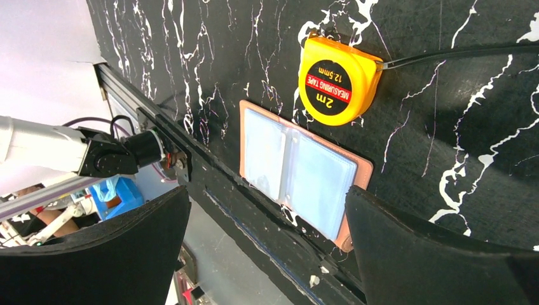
Straight-line range from the fingertips to the yellow tape measure: 0.10 meters.
